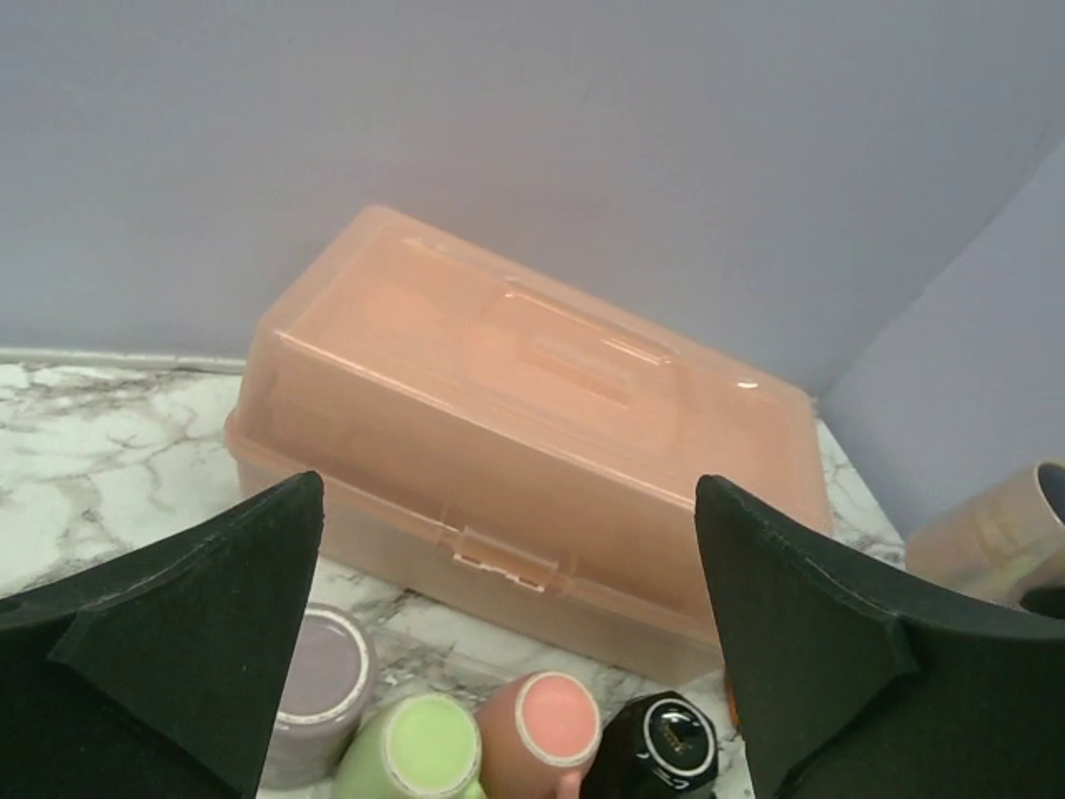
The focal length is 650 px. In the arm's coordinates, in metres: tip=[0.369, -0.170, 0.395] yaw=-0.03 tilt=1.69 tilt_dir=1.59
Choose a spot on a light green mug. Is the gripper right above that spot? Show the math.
Light green mug: pixel (416, 749)
Going straight down, the gripper lands at: (371, 754)
Gap right in the image ≈ 0.036 m
Gap up in the image ≈ 0.039 m
Image right, in the arm's axes = (cos(yaw), sin(yaw)) = (cos(-0.03), sin(-0.03)) = (1.000, -0.030)
Image up, in the arm's axes = (-sin(yaw), cos(yaw)) = (0.030, 1.000)
Move = gap right × image right + gap up × image up = 0.036 × (1.000, -0.030) + 0.039 × (0.030, 1.000) = (0.037, 0.038) m
Target = tip + move = (0.369, -0.170) + (0.037, 0.038) = (0.406, -0.132) m
Distance to move = √(0.037² + 0.038²) = 0.053 m
Lined up (within 0.02 m)? 0.053 ≥ 0.02, so no
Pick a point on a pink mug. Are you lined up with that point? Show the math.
Pink mug: pixel (538, 723)
Going straight down, the gripper lands at: (371, 754)
Gap right in the image ≈ 0.106 m
Gap up in the image ≈ 0.062 m
Image right, in the arm's axes = (cos(yaw), sin(yaw)) = (cos(-0.03), sin(-0.03)) = (1.000, -0.030)
Image up, in the arm's axes = (-sin(yaw), cos(yaw)) = (0.030, 1.000)
Move = gap right × image right + gap up × image up = 0.106 × (1.000, -0.030) + 0.062 × (0.030, 1.000) = (0.108, 0.059) m
Target = tip + move = (0.369, -0.170) + (0.108, 0.059) = (0.477, -0.111) m
Distance to move = √(0.108² + 0.059²) = 0.123 m
Lined up (within 0.02 m)? 0.123 ≥ 0.02, so no
